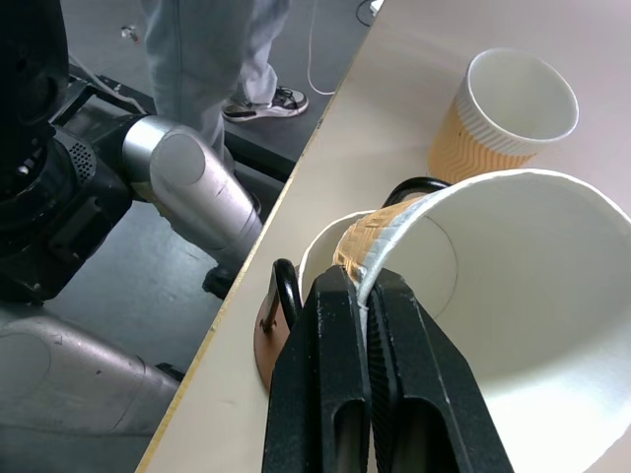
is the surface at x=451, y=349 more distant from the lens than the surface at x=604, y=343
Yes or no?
No
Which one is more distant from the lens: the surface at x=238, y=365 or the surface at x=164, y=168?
The surface at x=164, y=168 sits farther back.
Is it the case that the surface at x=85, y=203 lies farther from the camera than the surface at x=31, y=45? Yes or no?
Yes
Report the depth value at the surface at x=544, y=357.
Depth: 4.8in.
